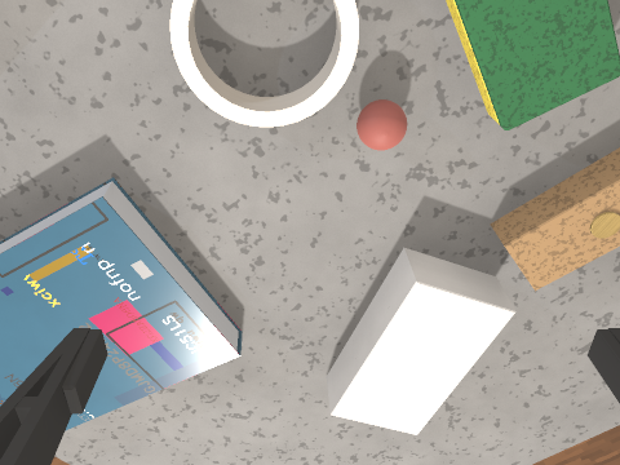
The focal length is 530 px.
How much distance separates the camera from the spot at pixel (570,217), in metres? approx. 0.33 m
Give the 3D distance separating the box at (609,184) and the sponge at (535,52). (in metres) approx. 0.10 m
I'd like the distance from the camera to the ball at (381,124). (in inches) approx. 11 in
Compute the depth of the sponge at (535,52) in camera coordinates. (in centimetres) approx. 27 cm
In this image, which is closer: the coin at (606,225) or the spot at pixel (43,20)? the spot at pixel (43,20)
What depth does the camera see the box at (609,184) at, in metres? approx. 0.32 m
